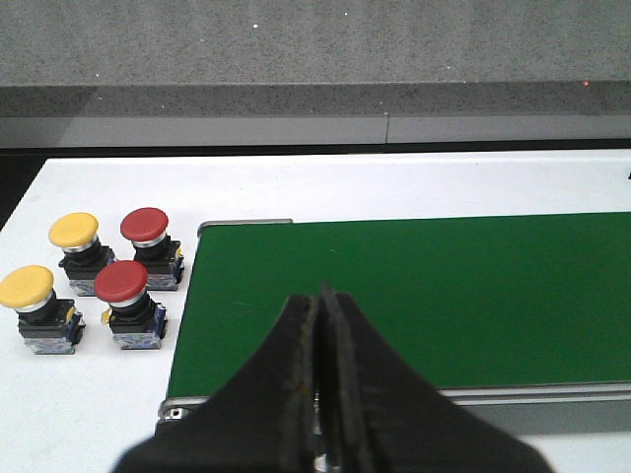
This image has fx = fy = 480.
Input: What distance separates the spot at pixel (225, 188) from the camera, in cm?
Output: 54.2 centimetres.
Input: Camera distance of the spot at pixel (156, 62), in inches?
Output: 22.0 inches.
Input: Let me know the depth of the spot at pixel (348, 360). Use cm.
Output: 8.2 centimetres.
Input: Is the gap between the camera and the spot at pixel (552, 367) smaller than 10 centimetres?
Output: Nope.
